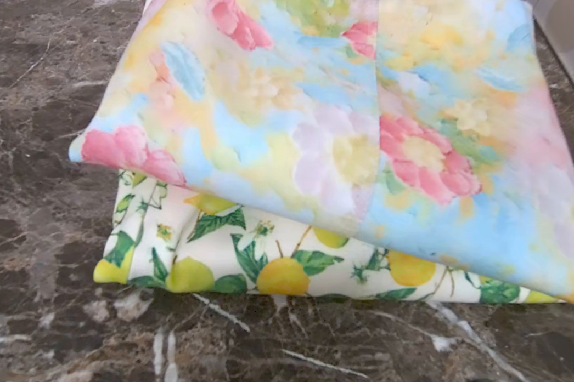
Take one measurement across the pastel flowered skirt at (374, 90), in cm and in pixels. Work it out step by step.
Physical size ~ 20.5 cm
Edge pixels: (141, 20), (568, 149)
Size in the image = sqrt((568 - 141)**2 + (149 - 20)**2) = 446 px
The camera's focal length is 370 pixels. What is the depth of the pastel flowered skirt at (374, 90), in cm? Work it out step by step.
Depth = focal length * physical size / size in the image = 370 * 20.5 / 446 = 17.0 cm
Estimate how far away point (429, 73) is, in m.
0.20
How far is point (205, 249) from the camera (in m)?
0.15
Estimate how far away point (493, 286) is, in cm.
17.0
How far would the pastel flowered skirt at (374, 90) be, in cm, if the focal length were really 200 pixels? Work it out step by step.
Depth = focal length * physical size / size in the image = 200 * 20.5 / 446 = 9.2 cm
